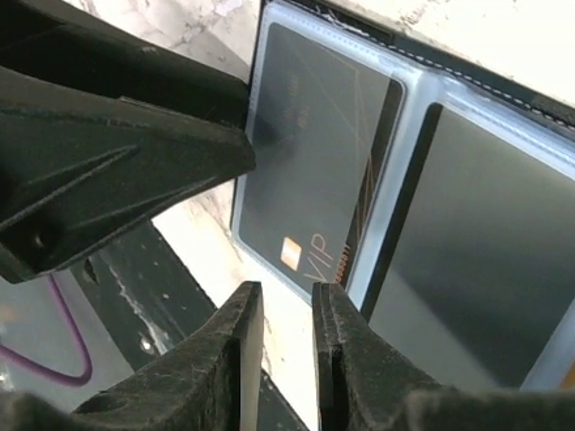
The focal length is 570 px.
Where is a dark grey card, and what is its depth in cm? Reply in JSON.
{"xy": [501, 229], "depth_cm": 13.6}
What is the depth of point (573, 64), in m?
0.13
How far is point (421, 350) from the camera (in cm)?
16.6
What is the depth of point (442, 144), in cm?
14.3
